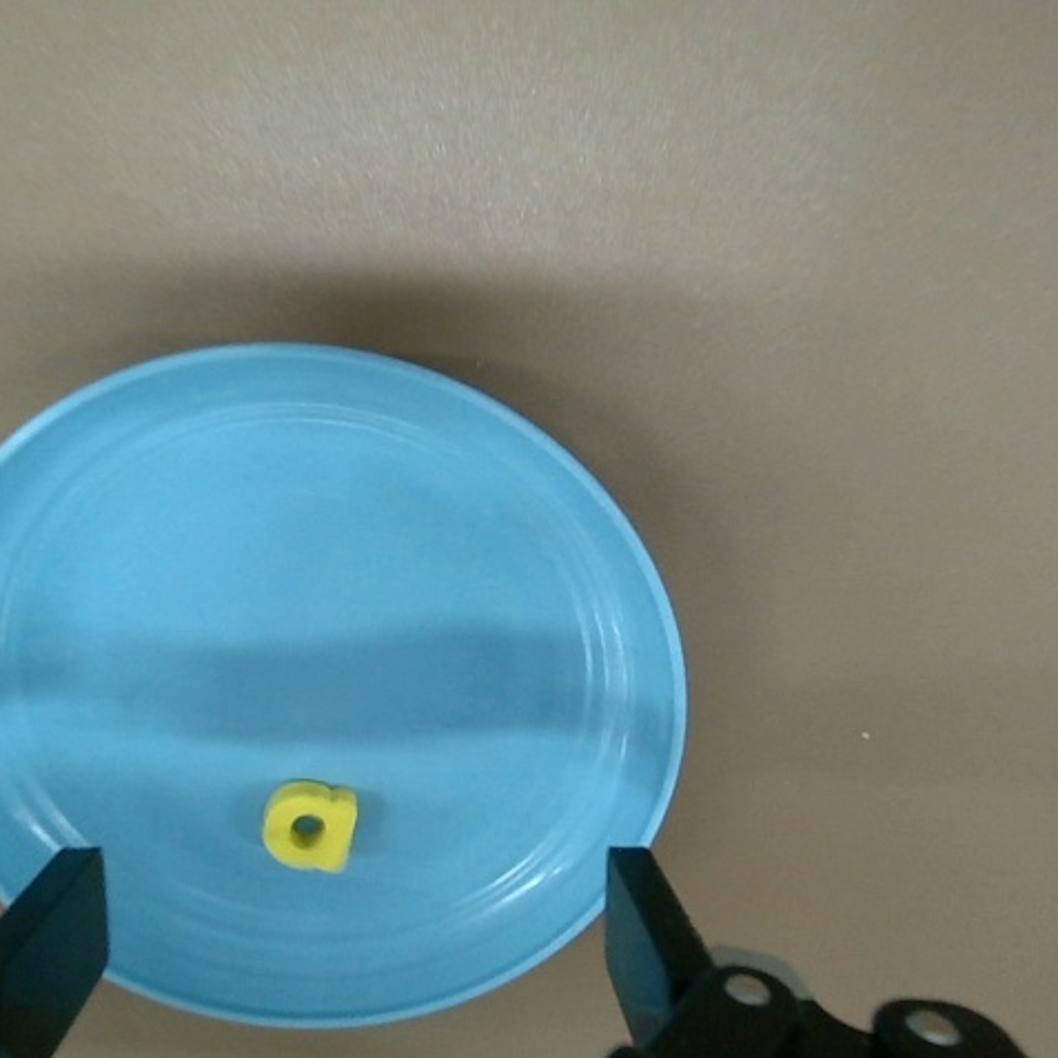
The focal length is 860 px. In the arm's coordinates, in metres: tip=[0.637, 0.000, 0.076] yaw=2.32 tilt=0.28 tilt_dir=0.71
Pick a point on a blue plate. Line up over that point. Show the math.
Blue plate: pixel (256, 566)
Spot straight below the gripper: (376, 671)
Offset right in the image ≈ -0.031 m
Offset up in the image ≈ 0.031 m
Image right, in the arm's axes = (cos(yaw), sin(yaw)) = (cos(2.32), sin(2.32)) = (-0.681, 0.732)
Image up, in the arm's axes = (-sin(yaw), cos(yaw)) = (-0.732, -0.681)
Move = offset right * image right + offset up * image up = -0.031 * (-0.681, 0.732) + 0.031 * (-0.732, -0.681) = (-0.002, -0.044) m
New position = tip + move = (0.637, 0.000) + (-0.002, -0.044) = (0.635, -0.044) m
Length of the move = sqrt((-0.002)^2 + (-0.044)^2) = 0.044 m
Lined up before the move (within 0.02 m)? 0.044 >= 0.02, so no
